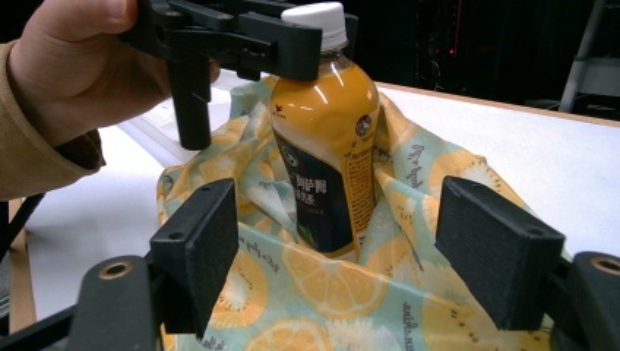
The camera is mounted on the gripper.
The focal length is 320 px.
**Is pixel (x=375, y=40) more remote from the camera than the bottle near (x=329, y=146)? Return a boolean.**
True

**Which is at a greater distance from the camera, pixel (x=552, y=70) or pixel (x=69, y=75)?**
The farther one is pixel (x=552, y=70).

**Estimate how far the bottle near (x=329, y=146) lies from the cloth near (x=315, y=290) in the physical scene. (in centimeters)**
Roughly 7.3 cm.

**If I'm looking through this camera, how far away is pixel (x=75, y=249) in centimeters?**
Somewhere near 28.6 cm.

